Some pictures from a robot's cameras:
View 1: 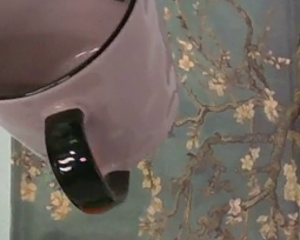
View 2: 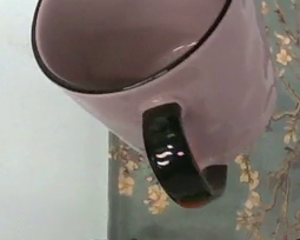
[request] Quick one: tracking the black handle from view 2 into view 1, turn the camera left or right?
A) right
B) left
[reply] B) left
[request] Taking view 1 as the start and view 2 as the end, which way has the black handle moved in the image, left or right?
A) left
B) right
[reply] B) right
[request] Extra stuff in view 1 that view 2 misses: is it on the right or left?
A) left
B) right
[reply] B) right
